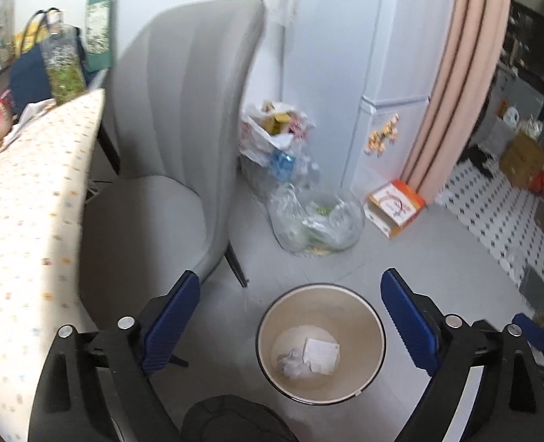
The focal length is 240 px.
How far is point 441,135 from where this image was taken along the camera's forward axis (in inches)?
33.57

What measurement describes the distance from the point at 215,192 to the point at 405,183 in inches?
43.62

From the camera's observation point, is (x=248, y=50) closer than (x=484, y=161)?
Yes

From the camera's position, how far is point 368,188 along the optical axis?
1.039 m

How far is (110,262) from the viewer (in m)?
0.463

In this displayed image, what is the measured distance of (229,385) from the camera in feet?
2.215

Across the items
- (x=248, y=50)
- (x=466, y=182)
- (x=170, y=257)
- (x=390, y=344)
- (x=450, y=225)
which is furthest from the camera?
(x=466, y=182)

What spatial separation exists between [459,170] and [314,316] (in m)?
1.683

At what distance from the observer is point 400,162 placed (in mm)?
1049

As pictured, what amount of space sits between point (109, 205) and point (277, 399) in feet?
2.550

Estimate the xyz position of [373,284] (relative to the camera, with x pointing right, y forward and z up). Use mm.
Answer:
(407, 908, -264)

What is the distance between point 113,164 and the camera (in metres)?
0.800

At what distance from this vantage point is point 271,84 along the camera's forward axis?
1.019m

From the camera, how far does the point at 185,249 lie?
49.5cm

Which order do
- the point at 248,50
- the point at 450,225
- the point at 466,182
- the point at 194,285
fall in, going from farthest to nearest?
the point at 466,182 → the point at 450,225 → the point at 248,50 → the point at 194,285

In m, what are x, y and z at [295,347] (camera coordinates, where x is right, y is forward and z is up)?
(0.057, 0.586, -0.338)

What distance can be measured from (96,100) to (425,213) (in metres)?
1.443

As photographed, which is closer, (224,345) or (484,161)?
(224,345)

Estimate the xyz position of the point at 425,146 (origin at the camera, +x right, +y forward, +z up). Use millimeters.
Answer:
(726, 954, 346)

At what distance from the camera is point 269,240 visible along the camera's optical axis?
104.4 cm

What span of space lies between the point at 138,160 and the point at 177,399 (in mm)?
782

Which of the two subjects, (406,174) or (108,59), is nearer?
(108,59)

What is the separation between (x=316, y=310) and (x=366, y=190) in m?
0.683
